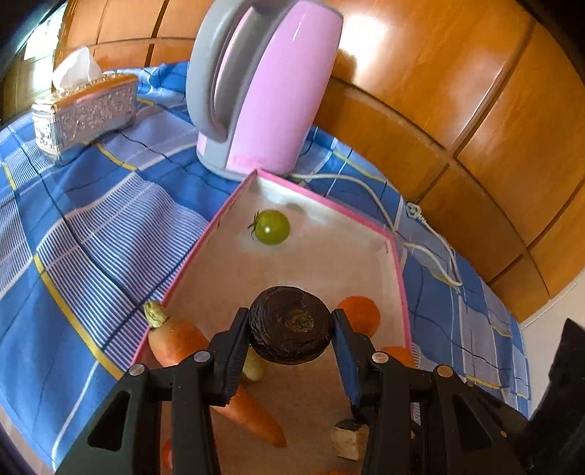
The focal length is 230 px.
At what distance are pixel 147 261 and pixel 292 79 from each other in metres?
0.21

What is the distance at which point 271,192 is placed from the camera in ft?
0.79

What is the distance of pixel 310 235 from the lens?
0.778 feet

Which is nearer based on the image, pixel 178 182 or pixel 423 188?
pixel 178 182

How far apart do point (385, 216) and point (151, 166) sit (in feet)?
1.16

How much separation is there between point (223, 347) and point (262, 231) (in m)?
0.12

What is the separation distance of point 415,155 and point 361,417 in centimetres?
42.8

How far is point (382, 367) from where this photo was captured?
6.8 cm

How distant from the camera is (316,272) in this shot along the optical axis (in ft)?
0.69

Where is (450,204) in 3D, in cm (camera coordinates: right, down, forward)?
(34.5, -10.8, 38.3)

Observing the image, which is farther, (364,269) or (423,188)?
(423,188)

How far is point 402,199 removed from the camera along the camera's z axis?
1.258 ft

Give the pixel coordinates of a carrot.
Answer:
[190, 350]

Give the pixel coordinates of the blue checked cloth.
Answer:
[91, 233]

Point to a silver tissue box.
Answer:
(84, 114)

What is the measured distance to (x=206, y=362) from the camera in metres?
0.07

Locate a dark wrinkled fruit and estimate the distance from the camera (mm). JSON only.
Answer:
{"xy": [291, 329], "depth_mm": 98}

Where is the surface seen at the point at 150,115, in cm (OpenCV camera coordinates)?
(-24.5, -24.4, 27.9)

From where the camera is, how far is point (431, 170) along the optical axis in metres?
0.36

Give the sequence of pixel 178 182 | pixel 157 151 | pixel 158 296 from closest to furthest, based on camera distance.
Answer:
pixel 158 296, pixel 178 182, pixel 157 151

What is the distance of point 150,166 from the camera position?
0.21 meters
